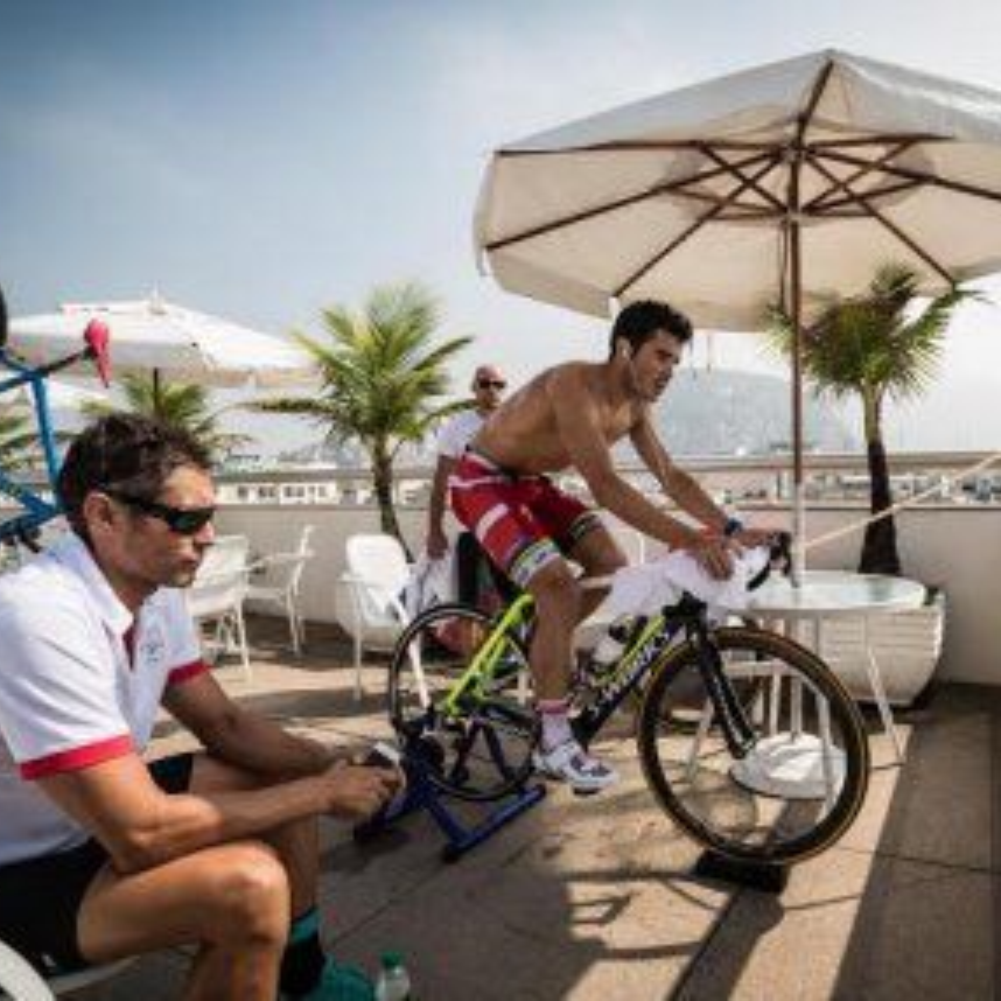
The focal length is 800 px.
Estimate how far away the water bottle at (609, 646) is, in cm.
338.1
